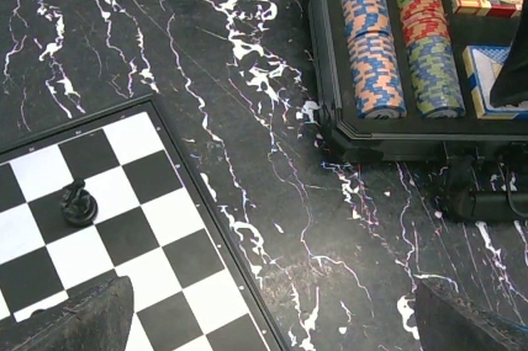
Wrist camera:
point-to-point distance the black case located at (x=463, y=144)–the black pawn located at (x=79, y=206): 29.8 centimetres
farther target (the black pawn located at (x=79, y=206), the black case located at (x=463, y=144)): The black case
the black pawn located at (x=79, y=206) physical width: 2.2 centimetres
